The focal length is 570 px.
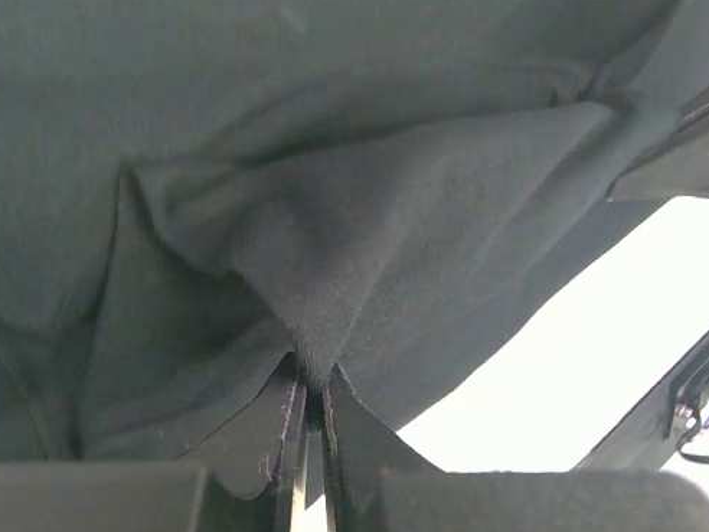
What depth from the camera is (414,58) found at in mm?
202

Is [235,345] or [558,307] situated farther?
[558,307]

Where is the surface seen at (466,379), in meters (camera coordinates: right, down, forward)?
(0.057, 0.059, 0.291)

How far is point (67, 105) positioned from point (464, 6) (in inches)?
5.70

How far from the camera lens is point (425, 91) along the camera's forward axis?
0.681ft

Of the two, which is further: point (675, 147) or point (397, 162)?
point (675, 147)

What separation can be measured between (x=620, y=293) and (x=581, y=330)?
44mm

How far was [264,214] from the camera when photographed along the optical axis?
0.171 metres

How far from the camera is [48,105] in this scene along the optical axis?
0.133m

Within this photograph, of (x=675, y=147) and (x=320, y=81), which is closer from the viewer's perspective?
(x=320, y=81)

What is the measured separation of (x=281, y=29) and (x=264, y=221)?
0.184 feet

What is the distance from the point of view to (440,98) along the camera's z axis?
0.698 feet

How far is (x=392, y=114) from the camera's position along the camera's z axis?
202 mm

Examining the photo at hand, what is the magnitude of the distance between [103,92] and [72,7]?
0.020 m

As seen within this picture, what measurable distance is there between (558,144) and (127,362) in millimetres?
177

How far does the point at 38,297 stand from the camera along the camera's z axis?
138 mm

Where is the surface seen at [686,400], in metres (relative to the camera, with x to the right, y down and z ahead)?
(0.309, 0.125, 0.537)

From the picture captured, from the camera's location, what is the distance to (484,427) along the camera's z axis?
32.1cm

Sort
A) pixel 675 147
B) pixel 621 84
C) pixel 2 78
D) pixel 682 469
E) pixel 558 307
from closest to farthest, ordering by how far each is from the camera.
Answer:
pixel 2 78, pixel 675 147, pixel 621 84, pixel 558 307, pixel 682 469

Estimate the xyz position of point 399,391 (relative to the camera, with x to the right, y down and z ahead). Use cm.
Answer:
(2.0, 5.6, 25.0)

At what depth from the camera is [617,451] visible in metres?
0.482

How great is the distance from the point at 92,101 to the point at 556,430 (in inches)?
13.99

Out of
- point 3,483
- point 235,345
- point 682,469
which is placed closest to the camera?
point 3,483
